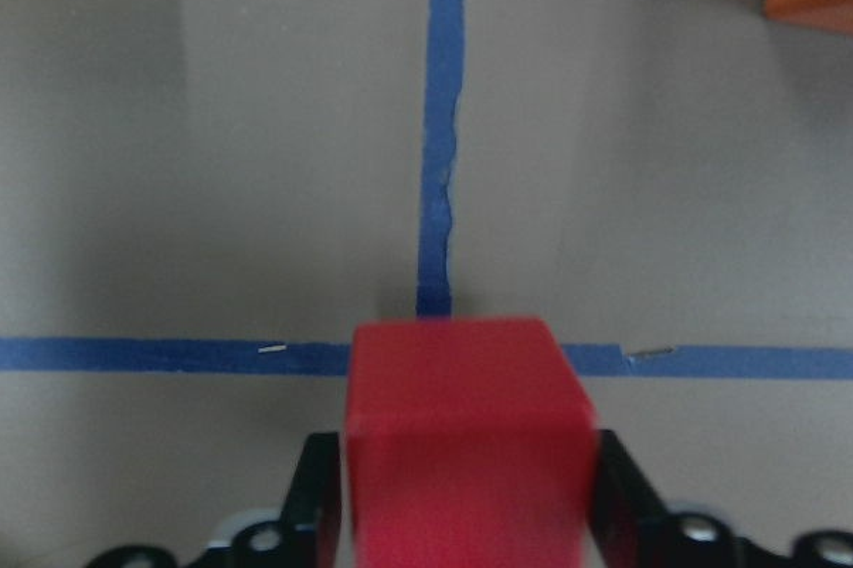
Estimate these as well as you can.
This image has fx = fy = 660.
* **tool tip to the red block near 471,429:** 39 mm
